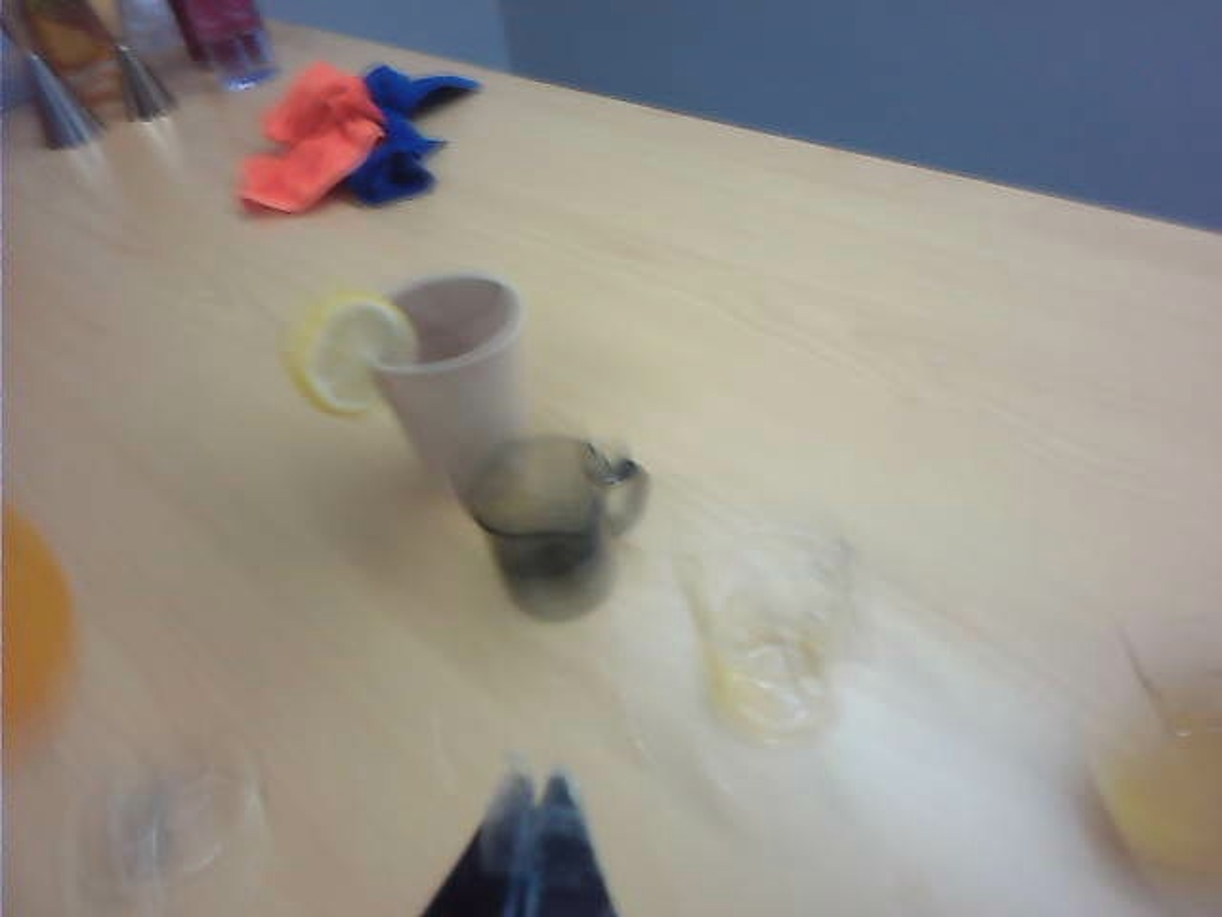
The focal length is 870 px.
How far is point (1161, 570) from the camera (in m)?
0.339
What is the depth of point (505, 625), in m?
0.358
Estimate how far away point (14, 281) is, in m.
0.598
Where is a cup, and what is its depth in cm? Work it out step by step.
Pixel: (455, 400)
Endpoints: (447, 276), (451, 486)
Size in the image = sqrt((451 - 447)^2 + (486 - 276)^2) = 210 px
Actual size ≈ 9.9 cm
Distance = focal length * actual size / size in the image = 870 * 9.9 / 210 = 41.0 cm
